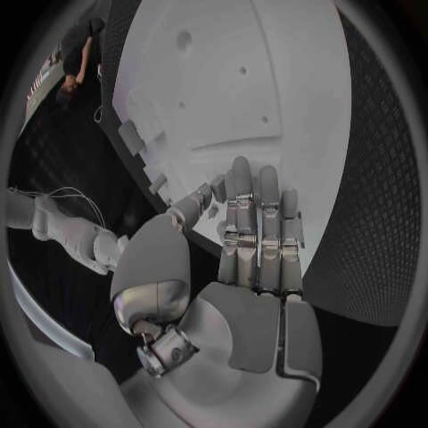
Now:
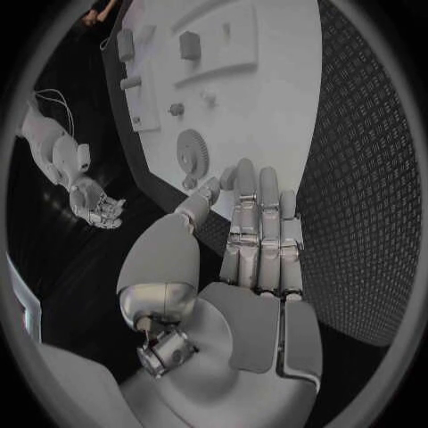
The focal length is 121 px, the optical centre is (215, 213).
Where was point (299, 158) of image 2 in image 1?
[311, 251]
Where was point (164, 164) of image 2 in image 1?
[202, 227]
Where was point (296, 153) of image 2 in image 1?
[309, 249]
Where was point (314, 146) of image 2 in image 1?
[321, 246]
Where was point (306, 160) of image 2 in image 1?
[316, 252]
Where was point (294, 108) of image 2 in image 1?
[309, 231]
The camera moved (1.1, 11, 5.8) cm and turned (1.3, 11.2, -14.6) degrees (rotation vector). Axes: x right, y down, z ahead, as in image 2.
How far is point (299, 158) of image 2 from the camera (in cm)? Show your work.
In image 1: (311, 251)
Lens distortion: too large to triangulate
Depth by eye ≈ 8.8 cm
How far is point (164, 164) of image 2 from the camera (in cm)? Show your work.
In image 1: (202, 227)
Lens distortion: too large to triangulate
Depth by eye ≈ 25.3 cm
